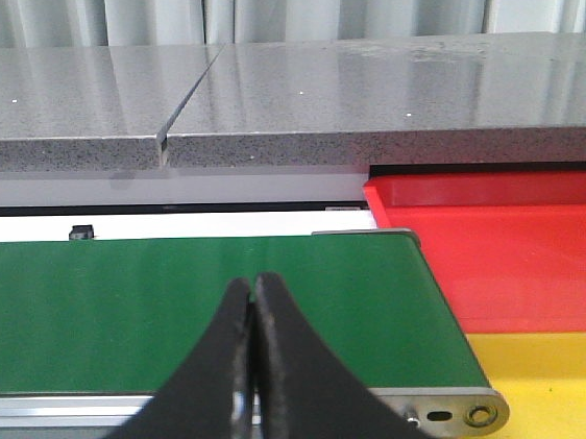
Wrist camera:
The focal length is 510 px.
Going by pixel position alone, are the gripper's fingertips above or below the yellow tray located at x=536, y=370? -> above
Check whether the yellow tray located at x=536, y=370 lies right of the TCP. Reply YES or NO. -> YES
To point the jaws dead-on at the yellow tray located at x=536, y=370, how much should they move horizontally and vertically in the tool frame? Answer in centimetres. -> 18.3 cm to the right; 16.6 cm down
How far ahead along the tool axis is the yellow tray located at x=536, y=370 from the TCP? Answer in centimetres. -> 17.5 cm
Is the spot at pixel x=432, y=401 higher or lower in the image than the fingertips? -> lower
